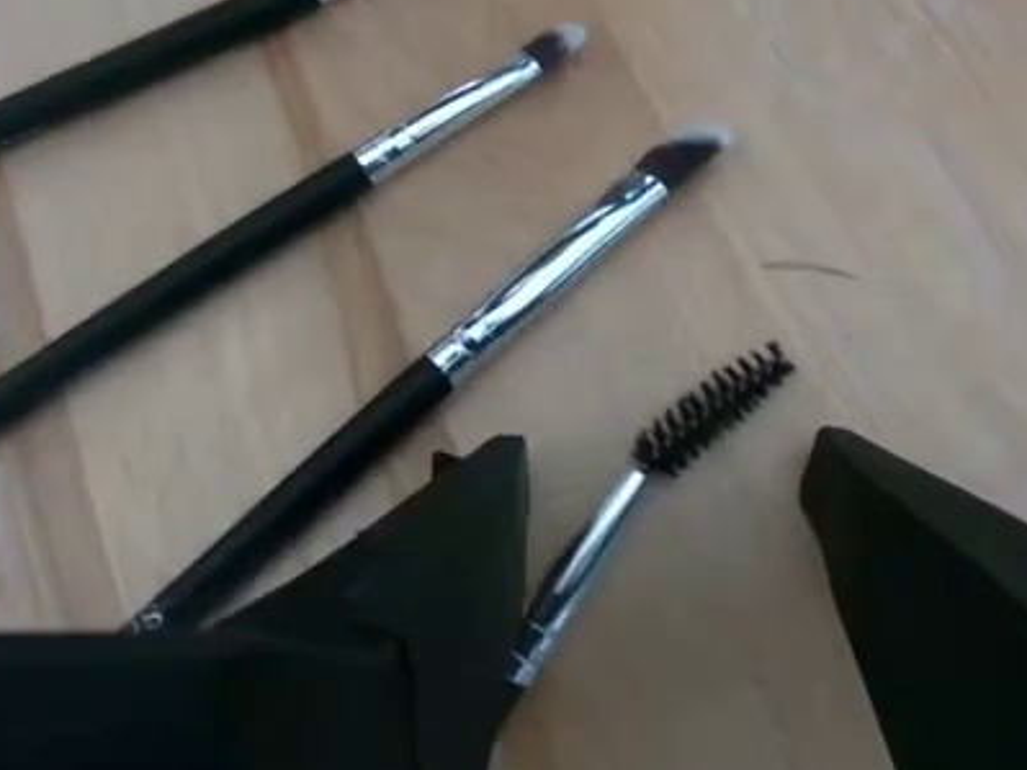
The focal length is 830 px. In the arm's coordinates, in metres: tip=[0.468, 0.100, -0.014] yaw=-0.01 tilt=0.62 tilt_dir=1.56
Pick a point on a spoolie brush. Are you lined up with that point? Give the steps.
Spoolie brush: pixel (649, 469)
Going straight down, the gripper lands at: (668, 463)
Error right in the image ≈ -0.004 m
Error up in the image ≈ -0.002 m
Image right, in the arm's axes = (cos(yaw), sin(yaw)) = (cos(-0.01), sin(-0.01)) = (1.000, -0.010)
Image up, in the arm's axes = (-sin(yaw), cos(yaw)) = (0.010, 1.000)
Move = error right × image right + error up × image up = -0.004 × (1.000, -0.010) + (-0.002) × (0.010, 1.000) = (-0.004, -0.002) m
New position = tip + move = (0.468, 0.100) + (-0.004, -0.002) = (0.464, 0.098) m
Distance to move = √((-0.004)² + (-0.002)²) = 0.004 m
Lined up (within 0.02 m)? 0.004 < 0.02, so yes
